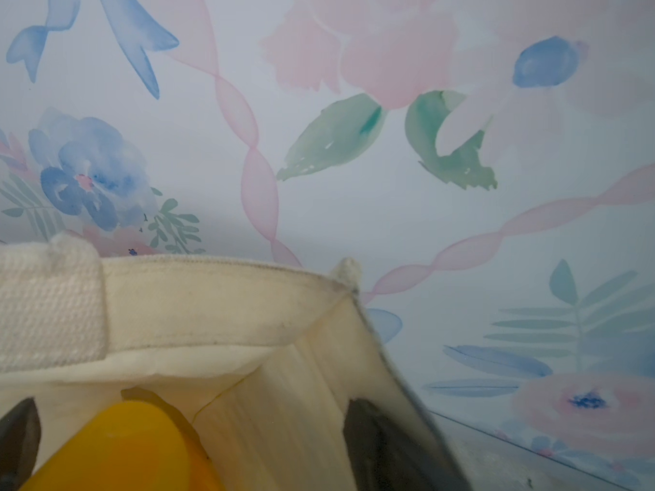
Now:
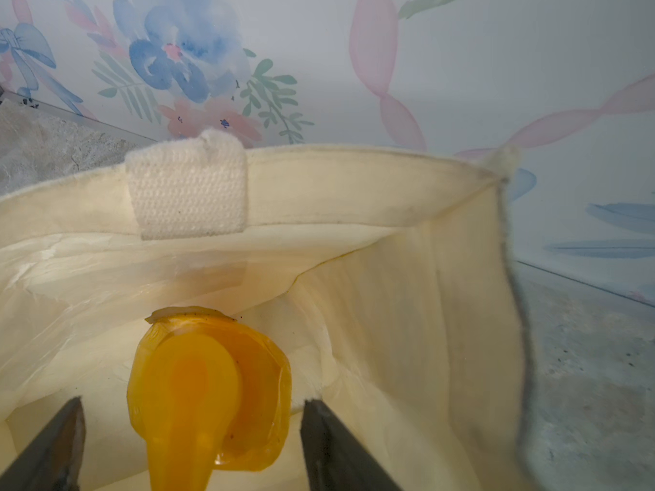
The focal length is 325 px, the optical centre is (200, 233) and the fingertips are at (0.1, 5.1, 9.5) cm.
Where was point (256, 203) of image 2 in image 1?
[118, 322]
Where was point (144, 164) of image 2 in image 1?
out of view
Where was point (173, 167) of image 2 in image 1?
[6, 276]
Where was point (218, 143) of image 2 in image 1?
[66, 249]
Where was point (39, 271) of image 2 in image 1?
out of view
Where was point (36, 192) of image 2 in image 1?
out of view
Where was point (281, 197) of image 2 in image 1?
[148, 314]
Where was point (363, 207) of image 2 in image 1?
[237, 325]
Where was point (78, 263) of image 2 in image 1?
out of view
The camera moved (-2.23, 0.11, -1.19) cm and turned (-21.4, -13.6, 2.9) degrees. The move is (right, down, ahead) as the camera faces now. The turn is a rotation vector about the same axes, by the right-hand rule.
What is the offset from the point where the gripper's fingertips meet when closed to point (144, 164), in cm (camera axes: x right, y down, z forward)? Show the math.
Match in image 1: out of view, so can't triangulate
Depth by eye ≈ 10.8 cm
Right of the camera ≈ -1.8 cm
Down from the camera ≈ -2.1 cm
Offset = (right, down, depth) - fingertips = (-1.8, -2.1, 10.8) - (0.1, 5.1, 9.5) = (-1.9, -7.2, 1.3) cm
If I closed now, would that point be between the fingertips? no
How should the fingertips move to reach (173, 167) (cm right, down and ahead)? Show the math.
Match in image 1: (6, 276)
Lens distortion: small
Without the rotation = (6, 276) rotated by (21.4, 13.6, -2.9) degrees = (97, 161)
Parallax in x = 97 - 173 = -76 px
Pixels from centre = 97 - 200 = -103 px
Depth = (focal length · move right - pixels from centre · move ahead) / parallax = (325 · (-2.23) - (-103) · (-1.19)) / (-76) = (-724.75 - 122.57) / (-76) = -847.32 / (-76) = 11.1 cm
Right of the camera ≈ -0.9 cm
Down from the camera ≈ -2.1 cm
Offset = (right, down, depth) - fingertips = (-0.9, -2.1, 11.1) - (0.1, 5.1, 9.5) = (-1.0, -7.2, 1.6) cm
If I closed now, would that point be between the fingertips? no
